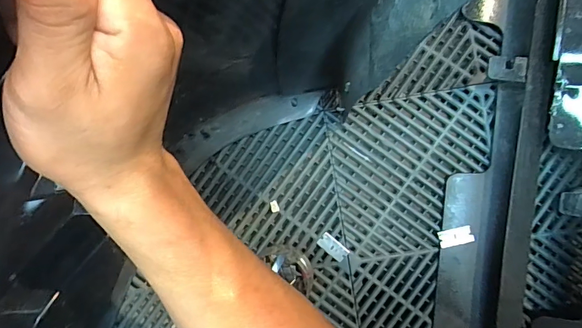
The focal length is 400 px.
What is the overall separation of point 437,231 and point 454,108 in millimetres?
156

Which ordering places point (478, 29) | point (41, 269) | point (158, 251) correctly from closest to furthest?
point (158, 251) < point (41, 269) < point (478, 29)

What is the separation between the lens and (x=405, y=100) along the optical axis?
515 mm

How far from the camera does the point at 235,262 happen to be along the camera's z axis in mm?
223

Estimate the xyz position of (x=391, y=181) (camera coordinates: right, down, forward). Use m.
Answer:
(0.129, 0.023, 0.517)

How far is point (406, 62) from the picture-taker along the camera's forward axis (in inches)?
20.41

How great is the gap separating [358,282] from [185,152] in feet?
0.915

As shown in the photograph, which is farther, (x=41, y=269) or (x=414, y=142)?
(x=414, y=142)

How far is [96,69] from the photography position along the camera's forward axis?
0.153 m

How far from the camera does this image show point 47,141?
0.521 ft

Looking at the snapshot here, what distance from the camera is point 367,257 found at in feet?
1.691

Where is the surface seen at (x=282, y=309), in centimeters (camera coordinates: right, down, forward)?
(-0.5, 8.6, 23.7)

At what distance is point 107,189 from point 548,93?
476mm

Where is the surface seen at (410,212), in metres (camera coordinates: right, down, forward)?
(0.151, 0.061, 0.512)

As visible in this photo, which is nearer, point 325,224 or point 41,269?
point 41,269

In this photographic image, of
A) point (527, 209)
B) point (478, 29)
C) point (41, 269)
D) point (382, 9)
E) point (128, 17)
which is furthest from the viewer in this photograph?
point (478, 29)

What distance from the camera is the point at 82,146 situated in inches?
6.42

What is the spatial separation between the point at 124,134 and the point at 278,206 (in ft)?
1.199

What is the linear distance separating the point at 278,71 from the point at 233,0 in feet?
0.531

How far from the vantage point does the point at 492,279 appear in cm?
47.3

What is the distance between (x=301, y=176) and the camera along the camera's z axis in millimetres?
529

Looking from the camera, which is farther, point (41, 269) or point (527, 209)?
point (527, 209)

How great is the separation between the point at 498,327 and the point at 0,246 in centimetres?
50.9
